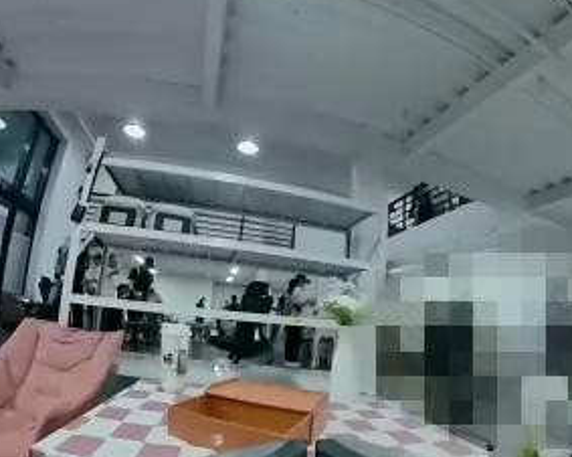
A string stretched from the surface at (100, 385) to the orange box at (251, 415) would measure 1.10 m.
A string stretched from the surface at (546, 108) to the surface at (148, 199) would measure 3.36 m.
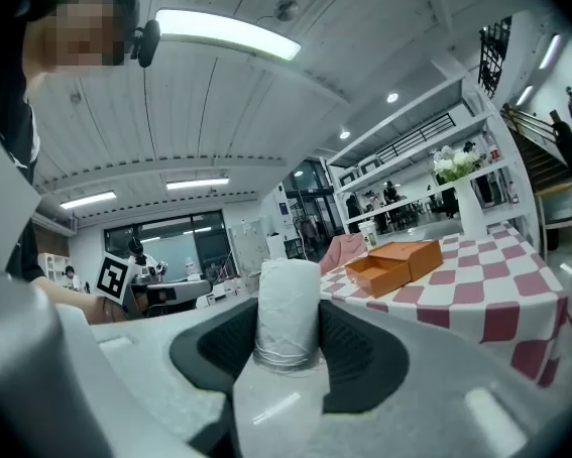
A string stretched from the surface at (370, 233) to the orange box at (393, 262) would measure 0.37 m.
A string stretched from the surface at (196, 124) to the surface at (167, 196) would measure 2.38 m.
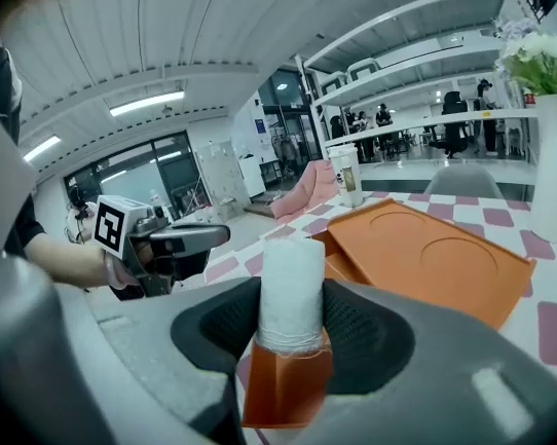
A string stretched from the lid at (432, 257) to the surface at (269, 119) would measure 5.50 m.
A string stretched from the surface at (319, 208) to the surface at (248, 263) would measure 0.32 m.
